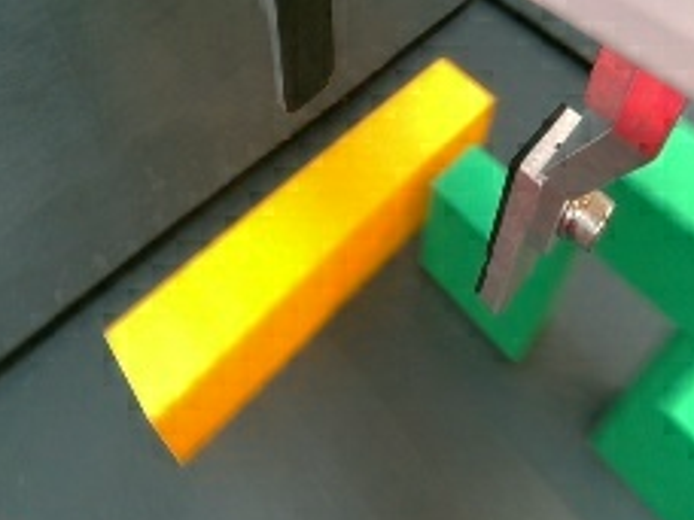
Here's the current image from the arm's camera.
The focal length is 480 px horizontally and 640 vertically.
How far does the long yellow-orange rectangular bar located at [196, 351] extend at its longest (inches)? around 7.7 in
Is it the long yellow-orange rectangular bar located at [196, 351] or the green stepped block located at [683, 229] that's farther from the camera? The long yellow-orange rectangular bar, I'd say.
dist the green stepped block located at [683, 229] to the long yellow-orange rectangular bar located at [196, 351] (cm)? About 16.4 cm, straight-line.
